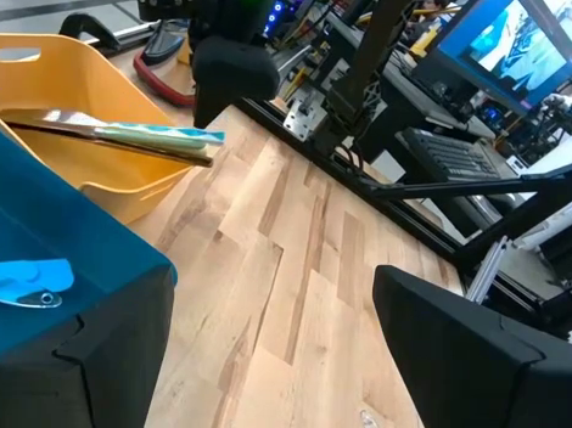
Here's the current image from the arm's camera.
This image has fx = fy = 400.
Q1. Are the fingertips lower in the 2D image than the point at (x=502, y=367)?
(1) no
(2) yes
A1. 1

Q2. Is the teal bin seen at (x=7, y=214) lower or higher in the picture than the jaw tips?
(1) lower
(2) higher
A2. 2

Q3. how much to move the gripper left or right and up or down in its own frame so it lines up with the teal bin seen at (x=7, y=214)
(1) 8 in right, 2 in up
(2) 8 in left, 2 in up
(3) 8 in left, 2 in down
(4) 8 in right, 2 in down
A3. 3

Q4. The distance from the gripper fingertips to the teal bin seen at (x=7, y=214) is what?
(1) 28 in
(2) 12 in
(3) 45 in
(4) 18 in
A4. 2

